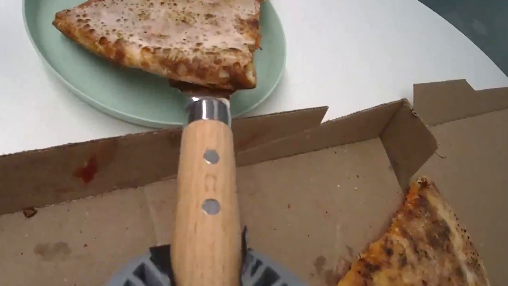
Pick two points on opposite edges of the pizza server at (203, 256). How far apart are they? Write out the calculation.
Physical size: about 2.1 cm
Edge pixels: (170, 256), (242, 257)
Size in pixels = sqrt((242 - 170)^2 + (257 - 256)^2) = 72 px
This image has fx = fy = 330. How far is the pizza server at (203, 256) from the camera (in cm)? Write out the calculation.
Depth = focal length * physical size / size in pixels = 330 * 2.1 / 72 = 9.6 cm
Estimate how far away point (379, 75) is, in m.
0.31
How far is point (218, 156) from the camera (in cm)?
11.5
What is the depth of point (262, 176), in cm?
21.6
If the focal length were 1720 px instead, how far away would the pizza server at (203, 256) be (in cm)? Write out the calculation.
Depth = focal length * physical size / size in pixels = 1720 * 2.1 / 72 = 50.2 cm
